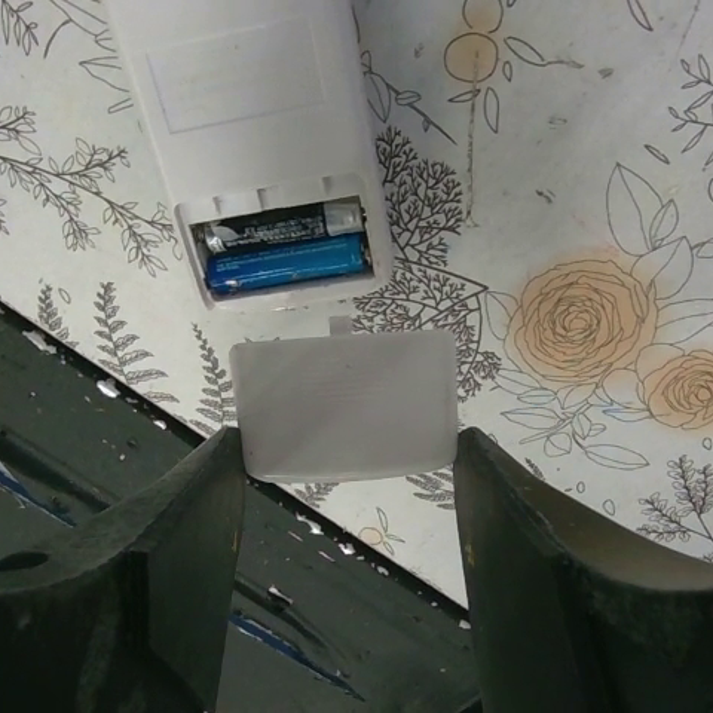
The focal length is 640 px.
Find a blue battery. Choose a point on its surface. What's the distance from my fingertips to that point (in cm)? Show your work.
Where the fingertips would meet: at (350, 443), depth ≈ 14.9 cm
Blue battery: at (323, 259), depth ≈ 16.7 cm
Forward = object depth − fingertip depth = 16.7 − 14.9 = 1.8 cm
Right of the fingertips ≈ -0.7 cm
Down from the fingertips ≈ -4.5 cm
Total distance = √(forward² + right² + down²) = √(1.8² + (-0.7)² + (-4.5)²) = 4.9 cm
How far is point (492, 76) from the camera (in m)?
0.15
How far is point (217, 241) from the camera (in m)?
0.17
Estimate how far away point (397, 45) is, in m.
0.15
